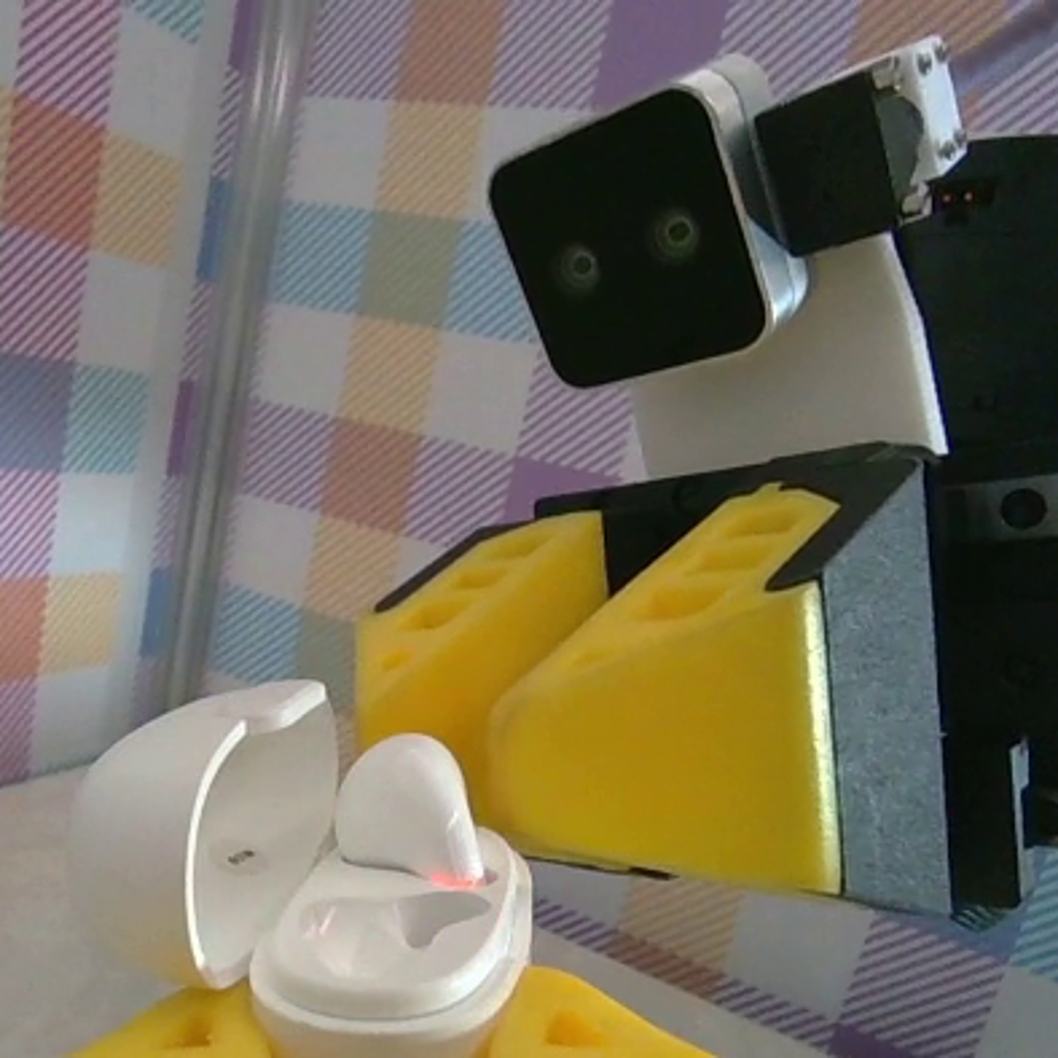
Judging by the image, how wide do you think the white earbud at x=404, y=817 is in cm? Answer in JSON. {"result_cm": 1.2}
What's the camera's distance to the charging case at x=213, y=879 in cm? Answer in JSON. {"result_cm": 9.3}
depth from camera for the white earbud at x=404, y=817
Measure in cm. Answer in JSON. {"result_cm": 9.7}
